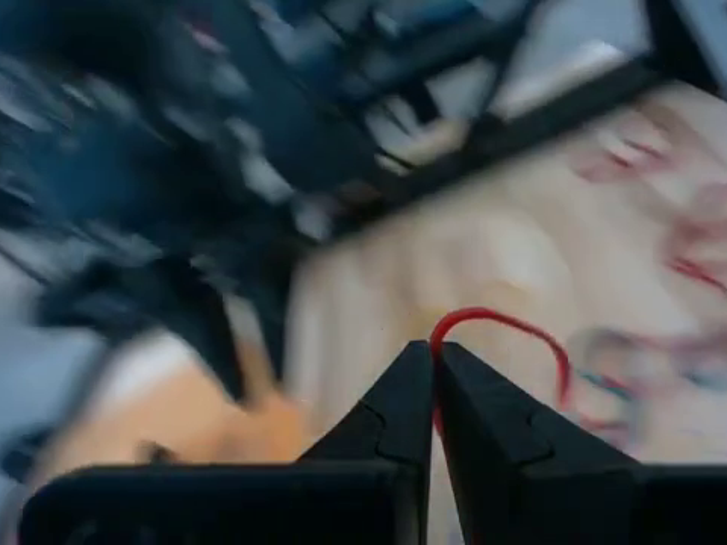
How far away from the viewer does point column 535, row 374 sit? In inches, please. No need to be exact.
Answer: ~12 inches.
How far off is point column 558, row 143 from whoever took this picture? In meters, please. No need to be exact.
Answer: ~0.49 meters.
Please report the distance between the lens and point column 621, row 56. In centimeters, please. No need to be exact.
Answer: ~51 centimeters.
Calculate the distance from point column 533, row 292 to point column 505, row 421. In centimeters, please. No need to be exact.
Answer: ~31 centimeters.
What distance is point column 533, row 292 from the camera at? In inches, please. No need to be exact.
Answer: ~14 inches.
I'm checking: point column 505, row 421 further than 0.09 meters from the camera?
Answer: Nope.
